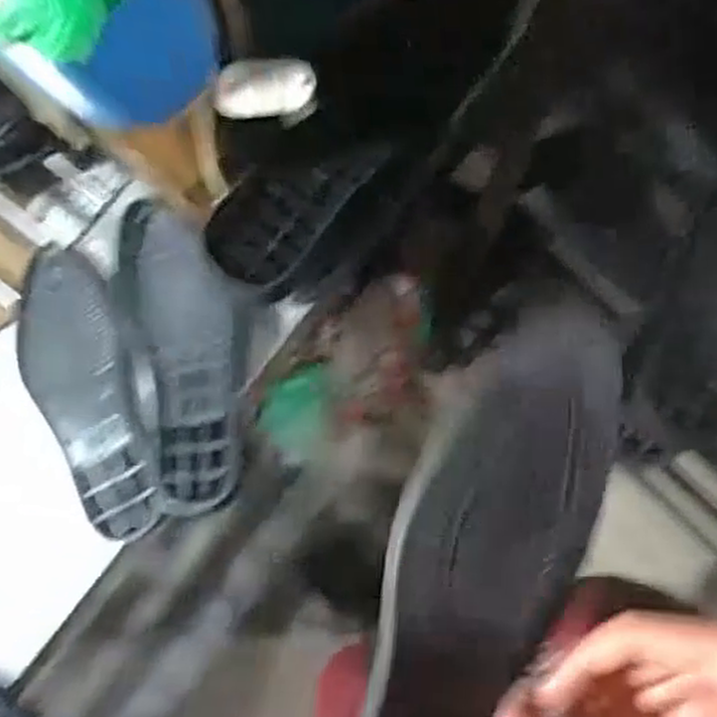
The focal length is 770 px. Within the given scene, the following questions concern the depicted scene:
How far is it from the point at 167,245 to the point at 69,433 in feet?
0.666

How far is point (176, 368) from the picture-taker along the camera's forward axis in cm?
74.4

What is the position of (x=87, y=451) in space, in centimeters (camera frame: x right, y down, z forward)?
(-24.9, 8.7, 75.6)

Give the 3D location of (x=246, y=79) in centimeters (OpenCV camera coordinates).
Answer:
(-7.3, -18.6, 52.6)

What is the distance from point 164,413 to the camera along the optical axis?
739 mm

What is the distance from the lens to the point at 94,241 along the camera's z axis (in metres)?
0.812

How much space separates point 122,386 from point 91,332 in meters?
0.061

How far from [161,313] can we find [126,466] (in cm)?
14.7

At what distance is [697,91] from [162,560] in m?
1.273

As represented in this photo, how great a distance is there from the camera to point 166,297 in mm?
756

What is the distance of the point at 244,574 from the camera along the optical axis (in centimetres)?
162.0

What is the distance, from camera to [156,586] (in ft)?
5.148

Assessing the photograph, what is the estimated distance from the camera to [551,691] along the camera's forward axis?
0.331 meters

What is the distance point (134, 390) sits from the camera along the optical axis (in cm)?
75.7

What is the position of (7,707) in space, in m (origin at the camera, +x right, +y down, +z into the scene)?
(-0.326, 0.329, 0.770)

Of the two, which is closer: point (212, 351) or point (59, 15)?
point (59, 15)

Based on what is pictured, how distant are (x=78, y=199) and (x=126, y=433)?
313 millimetres

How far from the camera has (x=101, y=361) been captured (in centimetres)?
77.1

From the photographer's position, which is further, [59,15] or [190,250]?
[190,250]

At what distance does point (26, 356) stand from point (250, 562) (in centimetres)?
93.6
